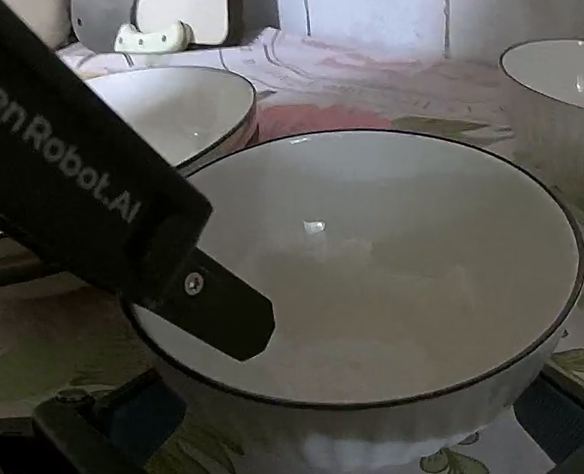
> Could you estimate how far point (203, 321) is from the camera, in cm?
About 11.6 cm.
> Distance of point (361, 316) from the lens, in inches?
It's roughly 6.1 in from the lens.
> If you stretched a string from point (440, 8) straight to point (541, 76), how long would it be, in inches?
Estimated: 7.8 in.
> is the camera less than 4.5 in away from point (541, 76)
no
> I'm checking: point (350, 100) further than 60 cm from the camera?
no
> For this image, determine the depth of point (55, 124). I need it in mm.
70 mm, roughly.
